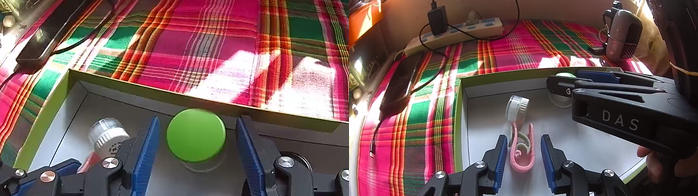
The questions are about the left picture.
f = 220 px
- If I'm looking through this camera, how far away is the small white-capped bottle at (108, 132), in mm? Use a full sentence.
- From where the picture was taken, the small white-capped bottle at (108, 132) is about 128 millimeters away.
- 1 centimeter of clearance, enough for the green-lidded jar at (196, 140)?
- no
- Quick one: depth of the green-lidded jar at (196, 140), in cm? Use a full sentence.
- The green-lidded jar at (196, 140) has a depth from the camera of 11.3 centimeters.
